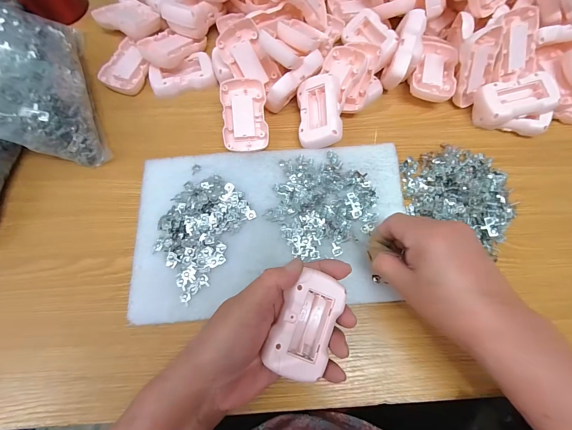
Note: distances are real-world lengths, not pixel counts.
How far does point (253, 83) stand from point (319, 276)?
0.819 ft

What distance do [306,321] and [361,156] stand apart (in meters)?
0.211

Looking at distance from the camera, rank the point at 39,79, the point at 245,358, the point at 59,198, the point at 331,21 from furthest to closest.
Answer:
the point at 331,21, the point at 59,198, the point at 39,79, the point at 245,358

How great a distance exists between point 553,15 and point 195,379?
1.907 ft

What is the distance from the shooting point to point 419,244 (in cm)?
22.1

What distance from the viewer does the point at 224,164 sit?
332mm

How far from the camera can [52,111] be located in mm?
286

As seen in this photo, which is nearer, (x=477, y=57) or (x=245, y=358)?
(x=245, y=358)

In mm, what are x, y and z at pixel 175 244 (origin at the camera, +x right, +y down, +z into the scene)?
(-118, 31, 294)

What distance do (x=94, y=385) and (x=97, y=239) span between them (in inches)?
5.92

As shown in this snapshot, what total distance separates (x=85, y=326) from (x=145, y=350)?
6.4 centimetres

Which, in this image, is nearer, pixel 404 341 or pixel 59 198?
pixel 404 341

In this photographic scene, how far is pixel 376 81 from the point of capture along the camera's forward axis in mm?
373

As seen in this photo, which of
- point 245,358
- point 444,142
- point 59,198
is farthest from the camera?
point 444,142

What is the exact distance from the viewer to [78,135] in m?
0.309

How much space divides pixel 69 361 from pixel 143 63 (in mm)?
366

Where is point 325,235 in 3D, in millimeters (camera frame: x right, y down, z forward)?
(43, 22, 304)

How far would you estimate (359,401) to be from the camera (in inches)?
10.42

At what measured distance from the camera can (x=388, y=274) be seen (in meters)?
0.246

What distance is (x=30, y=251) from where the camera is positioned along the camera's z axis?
0.312 meters

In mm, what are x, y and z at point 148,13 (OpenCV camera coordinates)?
(-202, -295, 404)

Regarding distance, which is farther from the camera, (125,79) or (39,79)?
(125,79)

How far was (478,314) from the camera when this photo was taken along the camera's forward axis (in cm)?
19.5
